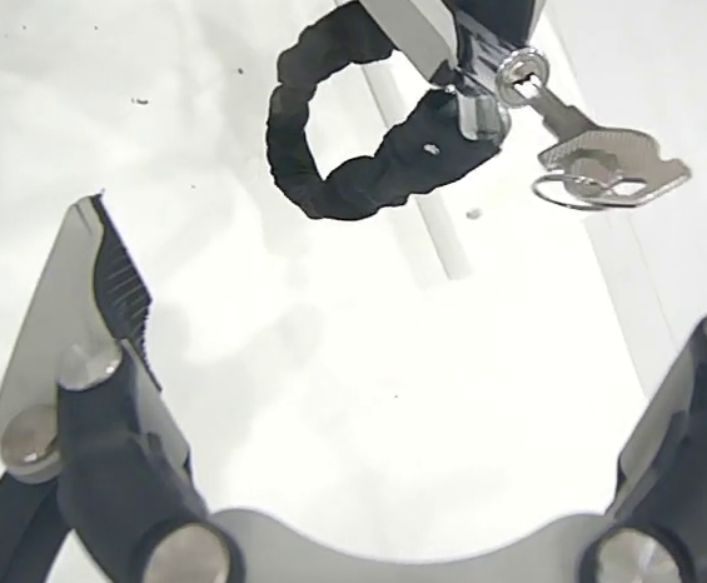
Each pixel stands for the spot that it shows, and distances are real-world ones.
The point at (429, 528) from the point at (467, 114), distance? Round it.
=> Looks like 43 cm.
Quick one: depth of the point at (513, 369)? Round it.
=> I'd estimate 58 cm.
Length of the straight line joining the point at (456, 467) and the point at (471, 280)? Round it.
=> That's roughly 16 cm.
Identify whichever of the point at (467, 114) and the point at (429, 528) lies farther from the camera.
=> Probably the point at (429, 528).
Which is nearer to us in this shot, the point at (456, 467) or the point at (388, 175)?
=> the point at (388, 175)
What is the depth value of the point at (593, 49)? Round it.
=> 147 cm.
